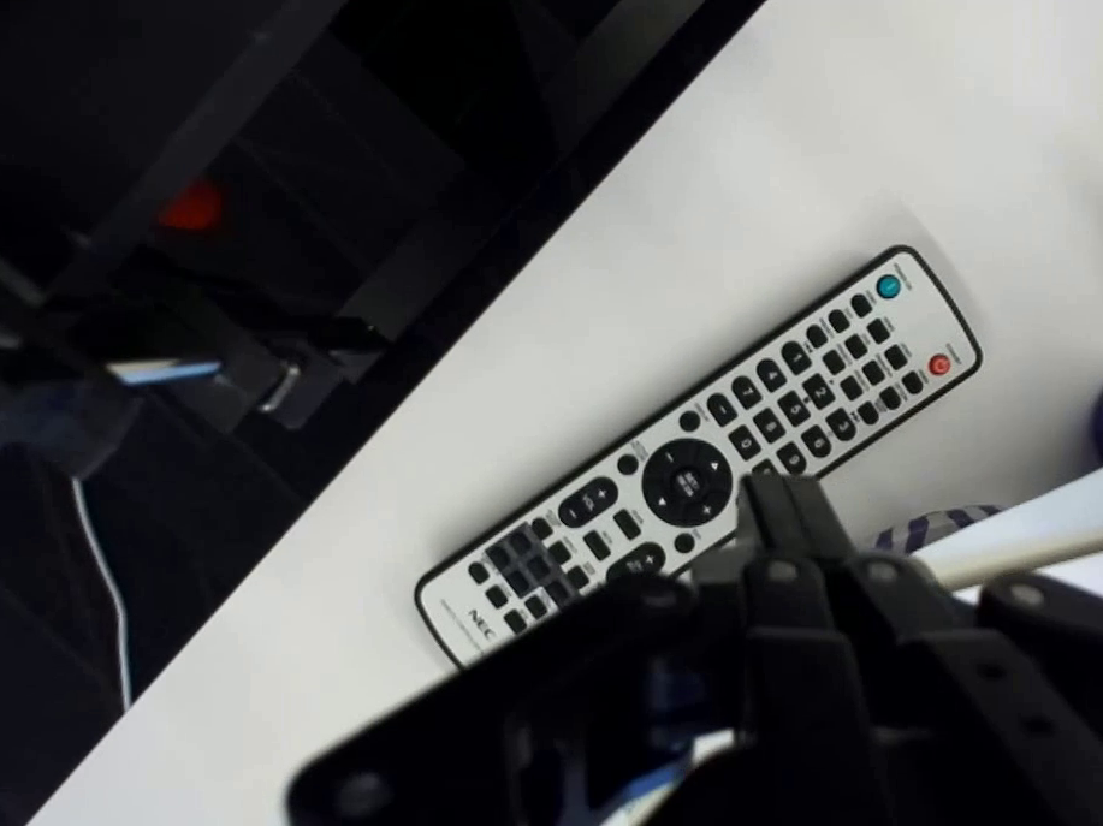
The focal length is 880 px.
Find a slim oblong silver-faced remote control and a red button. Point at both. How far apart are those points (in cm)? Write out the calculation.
Slim oblong silver-faced remote control: pixel (694, 464), depth ≈ 30.5 cm
Red button: pixel (938, 366), depth ≈ 30.0 cm
Offset across the image ≈ 8.9 cm
Depth offset = 30.5 − 30.0 = 0.5 cm
Total distance = √(offset across the image² + depth offset²) = √(8.9² + 0.5²) = 8.9 cm
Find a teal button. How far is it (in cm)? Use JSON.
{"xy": [888, 286], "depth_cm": 29.7}
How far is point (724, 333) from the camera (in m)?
0.307
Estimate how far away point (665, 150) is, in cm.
29.7
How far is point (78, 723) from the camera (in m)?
1.031
